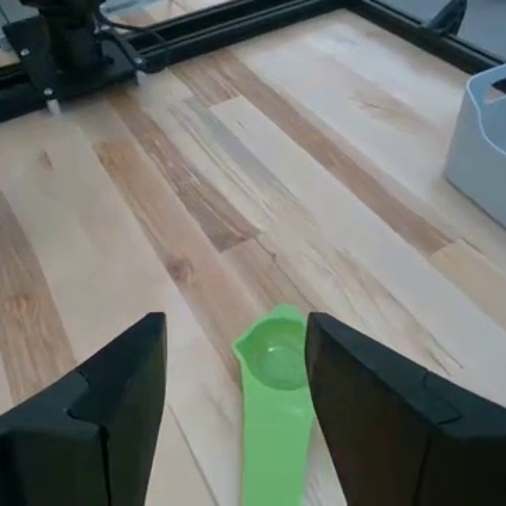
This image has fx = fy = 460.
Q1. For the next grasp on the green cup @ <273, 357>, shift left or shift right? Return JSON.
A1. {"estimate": "right"}

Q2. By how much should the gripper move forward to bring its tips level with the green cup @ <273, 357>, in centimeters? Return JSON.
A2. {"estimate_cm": 15.2}

